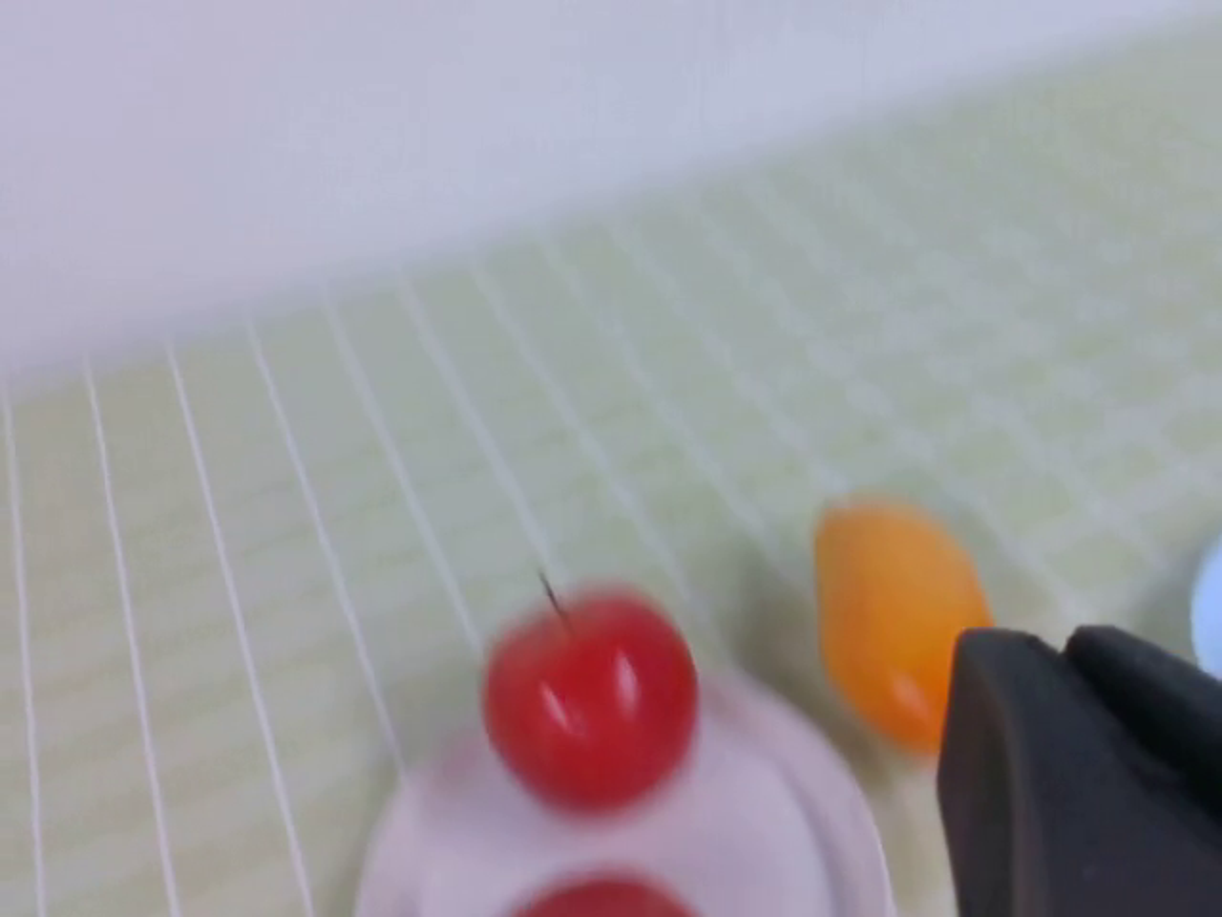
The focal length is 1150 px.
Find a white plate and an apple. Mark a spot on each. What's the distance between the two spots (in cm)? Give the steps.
White plate: at (760, 830), depth ~ 43.9 cm
Apple: at (592, 692), depth ~ 39.0 cm
Difference in the image plane ~ 8.8 cm
Depth difference = 43.9 - 39.0 = 4.9 cm
Distance = sqrt(difference in the image plane**2 + depth difference**2) = sqrt(8.8**2 + 4.9**2) = 10.1 cm
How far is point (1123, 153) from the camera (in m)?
0.779
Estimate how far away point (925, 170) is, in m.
0.800
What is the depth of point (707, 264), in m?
0.752
